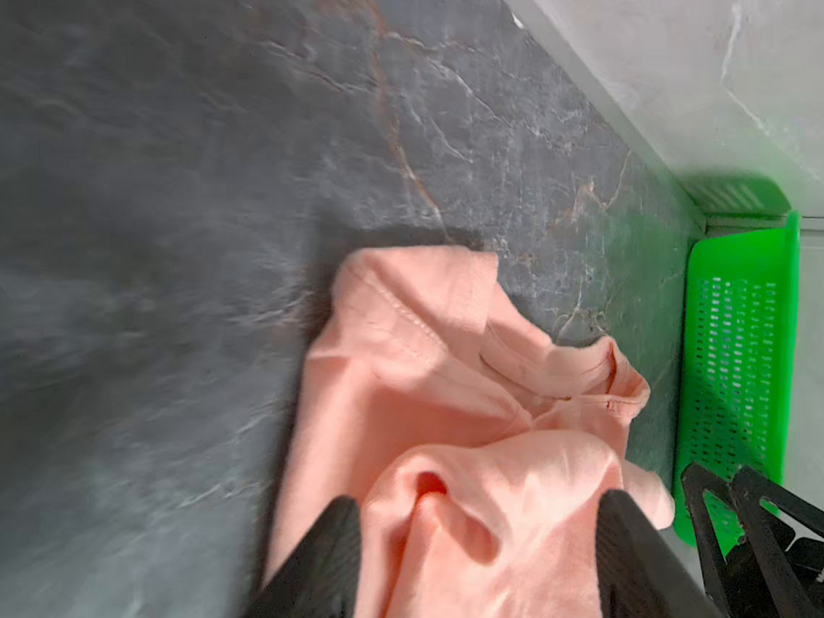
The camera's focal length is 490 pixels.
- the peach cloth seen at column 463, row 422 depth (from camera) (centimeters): 16
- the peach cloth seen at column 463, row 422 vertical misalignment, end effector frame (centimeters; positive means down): 3
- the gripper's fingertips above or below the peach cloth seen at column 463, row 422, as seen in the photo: below
